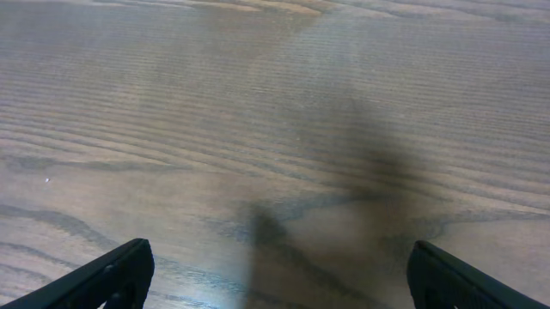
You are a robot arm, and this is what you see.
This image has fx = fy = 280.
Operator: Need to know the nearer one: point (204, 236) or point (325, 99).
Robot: Point (204, 236).
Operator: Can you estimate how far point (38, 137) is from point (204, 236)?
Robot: 0.182 m.
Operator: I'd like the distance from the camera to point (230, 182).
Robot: 0.207 m.
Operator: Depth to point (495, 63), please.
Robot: 0.231 m.
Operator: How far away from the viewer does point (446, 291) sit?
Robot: 0.075 m.
